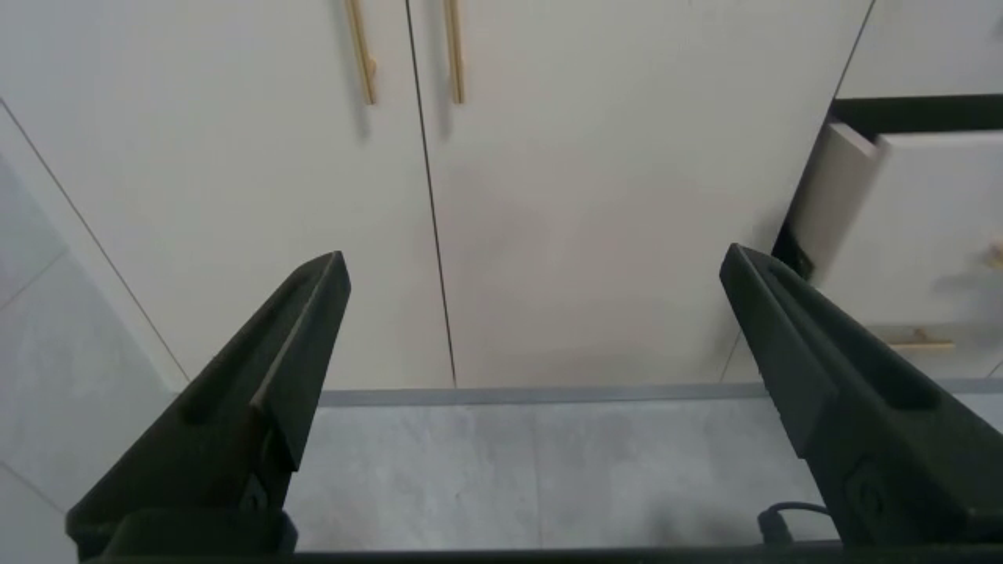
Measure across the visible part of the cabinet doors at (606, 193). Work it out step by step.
Actual size ~ 38.8 cm
Endpoints: (438, 193), (792, 193)
Size in pixels = 792 - 438 = 354 px
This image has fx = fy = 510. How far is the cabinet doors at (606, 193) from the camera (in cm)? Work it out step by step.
Distance = focal length * actual size / size in pixels = 510 * 38.8 / 354 = 55.9 cm
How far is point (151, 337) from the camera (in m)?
0.670
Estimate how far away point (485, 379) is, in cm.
74.6
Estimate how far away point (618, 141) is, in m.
0.513
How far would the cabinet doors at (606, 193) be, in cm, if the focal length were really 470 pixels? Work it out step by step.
Distance = focal length * actual size / size in pixels = 470 * 38.8 / 354 = 51.5 cm
